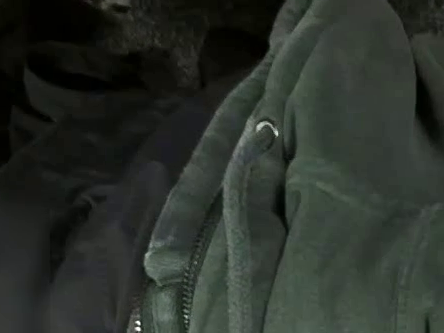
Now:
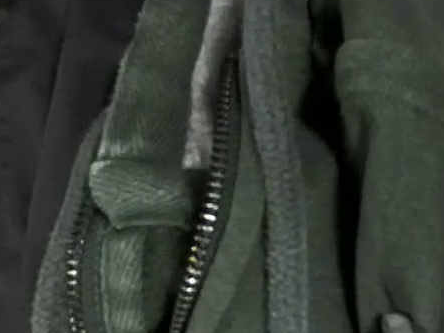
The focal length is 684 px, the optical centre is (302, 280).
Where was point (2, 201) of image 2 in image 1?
[101, 307]
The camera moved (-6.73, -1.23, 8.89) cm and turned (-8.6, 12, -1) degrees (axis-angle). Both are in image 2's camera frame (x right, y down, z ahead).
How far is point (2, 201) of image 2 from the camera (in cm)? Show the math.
Same point in image 1: (101, 307)
Lens distortion: small
Without the rotation = (101, 307) rotated by (8.6, -12, 1) degrees = (-69, 196)
Disparity in x = -69 - 2 = -71 px
Pixels from centre = -69 - 302 = -371 px
Depth = (focal length × move right - pixels from centre × move ahead) / disparity = (684 × (-6.73) - (-371) × 8.89) / (-71) = (-4603.32 - (-3298.19)) / (-71) = -1305.13 / (-71) = 18.4 cm
